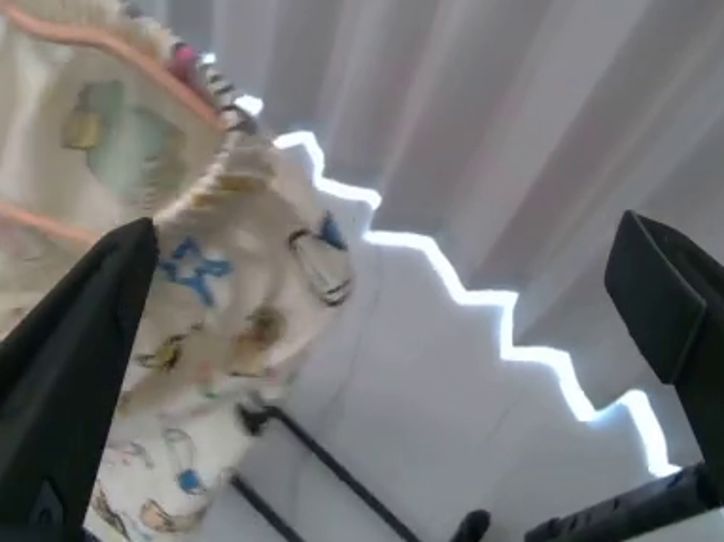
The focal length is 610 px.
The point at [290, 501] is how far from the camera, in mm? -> 1089 mm, roughly.
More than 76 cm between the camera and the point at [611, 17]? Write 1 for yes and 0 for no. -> 1
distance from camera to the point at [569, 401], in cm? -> 130.1 cm.
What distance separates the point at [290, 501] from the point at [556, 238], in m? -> Somewhere around 0.771 m.
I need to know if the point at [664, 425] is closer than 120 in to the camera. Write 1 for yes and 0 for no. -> 1
